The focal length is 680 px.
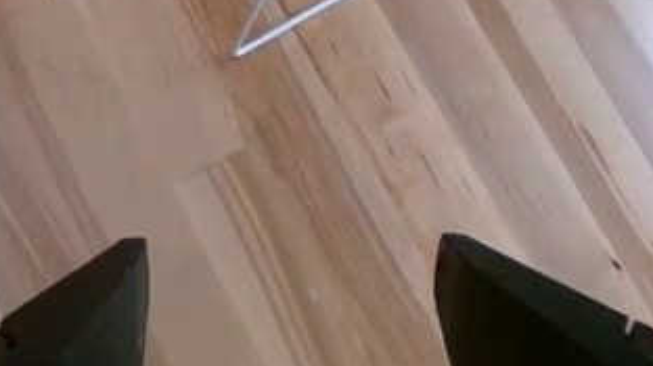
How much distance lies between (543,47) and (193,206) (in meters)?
0.199

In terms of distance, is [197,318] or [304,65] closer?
[197,318]

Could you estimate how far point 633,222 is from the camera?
14.25 inches

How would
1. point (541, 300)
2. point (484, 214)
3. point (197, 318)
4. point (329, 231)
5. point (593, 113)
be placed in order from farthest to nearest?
1. point (593, 113)
2. point (484, 214)
3. point (329, 231)
4. point (197, 318)
5. point (541, 300)

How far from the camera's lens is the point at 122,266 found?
0.090 meters

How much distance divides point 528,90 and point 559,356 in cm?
29.8

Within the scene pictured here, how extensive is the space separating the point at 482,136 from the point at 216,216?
0.138 metres

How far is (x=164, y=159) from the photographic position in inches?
11.84

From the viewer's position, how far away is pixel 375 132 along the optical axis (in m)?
0.331

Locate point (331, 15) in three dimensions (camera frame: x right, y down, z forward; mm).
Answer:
(2, -83, 334)

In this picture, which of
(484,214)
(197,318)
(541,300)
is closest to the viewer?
(541,300)

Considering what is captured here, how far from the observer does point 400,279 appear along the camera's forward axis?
323 millimetres

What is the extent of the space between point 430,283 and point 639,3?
197 millimetres

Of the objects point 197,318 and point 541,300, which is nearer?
point 541,300

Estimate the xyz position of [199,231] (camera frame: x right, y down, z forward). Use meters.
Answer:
(-0.057, 0.021, 0.300)

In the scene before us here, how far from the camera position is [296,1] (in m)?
0.331

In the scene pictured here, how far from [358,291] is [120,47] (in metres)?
0.157

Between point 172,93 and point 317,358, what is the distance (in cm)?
13.6

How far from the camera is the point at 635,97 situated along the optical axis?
37.5 centimetres

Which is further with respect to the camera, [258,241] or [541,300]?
[258,241]

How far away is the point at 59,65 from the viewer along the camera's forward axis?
0.294 m

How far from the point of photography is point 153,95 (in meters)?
0.304

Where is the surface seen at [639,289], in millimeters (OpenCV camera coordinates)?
(151, 52, 357)
